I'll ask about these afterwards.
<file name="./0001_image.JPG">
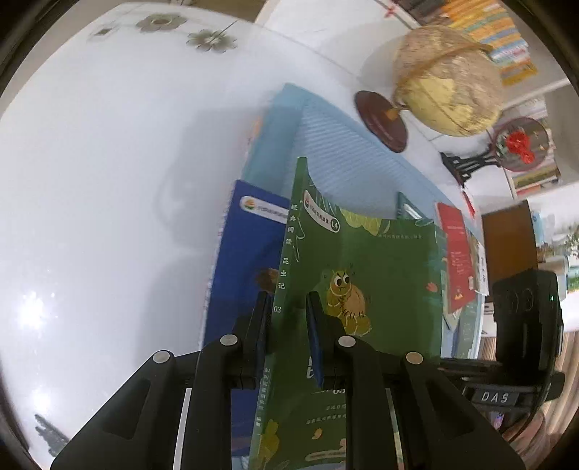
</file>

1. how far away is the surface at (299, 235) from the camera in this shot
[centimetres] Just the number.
12.7
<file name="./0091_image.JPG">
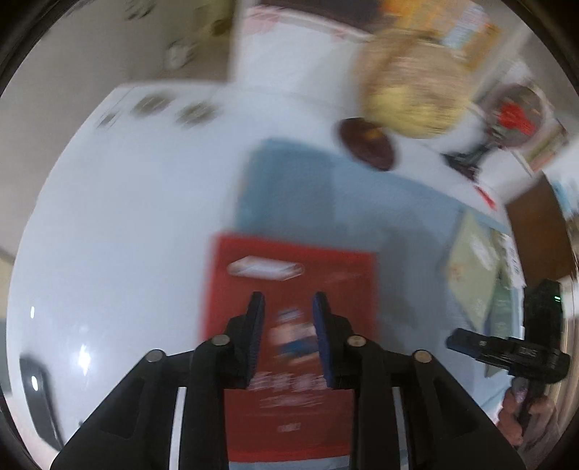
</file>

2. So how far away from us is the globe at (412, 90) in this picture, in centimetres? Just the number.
18.0
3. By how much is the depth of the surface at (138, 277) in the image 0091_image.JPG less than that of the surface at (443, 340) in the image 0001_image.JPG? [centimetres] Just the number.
10.0
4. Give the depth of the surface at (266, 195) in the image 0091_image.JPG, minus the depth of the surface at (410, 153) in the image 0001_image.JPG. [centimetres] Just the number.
-8.5
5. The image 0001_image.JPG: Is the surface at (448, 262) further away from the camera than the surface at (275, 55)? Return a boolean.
True
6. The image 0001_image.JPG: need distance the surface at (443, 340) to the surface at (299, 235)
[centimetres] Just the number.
36.9
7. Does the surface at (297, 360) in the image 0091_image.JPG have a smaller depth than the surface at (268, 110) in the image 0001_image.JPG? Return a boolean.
True
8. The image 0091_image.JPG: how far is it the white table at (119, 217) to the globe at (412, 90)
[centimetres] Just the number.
37.8
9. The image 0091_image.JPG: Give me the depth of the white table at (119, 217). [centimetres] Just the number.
21.4
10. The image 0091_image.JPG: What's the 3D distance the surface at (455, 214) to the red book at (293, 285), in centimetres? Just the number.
37.9
